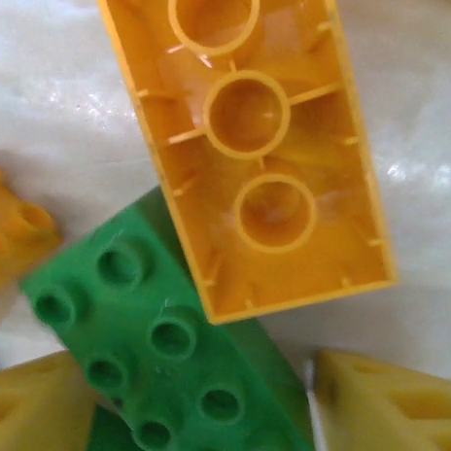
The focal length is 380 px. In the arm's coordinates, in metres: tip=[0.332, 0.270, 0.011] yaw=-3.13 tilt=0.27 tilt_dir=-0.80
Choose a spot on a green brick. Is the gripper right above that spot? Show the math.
Green brick: pixel (156, 339)
Spot straight below the gripper: (206, 366)
Gap right in the image ≈ -0.006 m
Gap up in the image ≈ 0.020 m
Image right, in the arm's axes = (cos(yaw), sin(yaw)) = (cos(-3.13), sin(-3.13)) = (-1.000, -0.012)
Image up, in the arm's axes = (-sin(yaw), cos(yaw)) = (0.012, -1.000)
Move = gap right × image right + gap up × image up = -0.006 × (-1.000, -0.012) + 0.020 × (0.012, -1.000) = (0.006, -0.020) m
Goal = tip + move = (0.332, 0.270) + (0.006, -0.020) = (0.338, 0.250) m
Length of the move = √(0.006² + (-0.020)²) = 0.021 m
Lined up (within 0.02 m)? 0.021 ≥ 0.02, so no
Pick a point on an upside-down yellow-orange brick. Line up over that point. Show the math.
Upside-down yellow-orange brick: pixel (248, 130)
Spot straight below the gripper: (206, 366)
Gap right in the image ≈ 0.009 m
Gap up in the image ≈ 0.056 m
Image right, in the arm's axes = (cos(yaw), sin(yaw)) = (cos(-3.13), sin(-3.13)) = (-1.000, -0.012)
Image up, in the arm's axes = (-sin(yaw), cos(yaw)) = (0.012, -1.000)
Move = gap right × image right + gap up × image up = 0.009 × (-1.000, -0.012) + 0.056 × (0.012, -1.000) = (-0.008, -0.056) m
Goal = tip + move = (0.332, 0.270) + (-0.008, -0.056) = (0.324, 0.214) m
Length of the move = √((-0.008)² + (-0.056)²) = 0.057 m
Already lined up (within 0.02 m)? 0.057 ≥ 0.02, so no
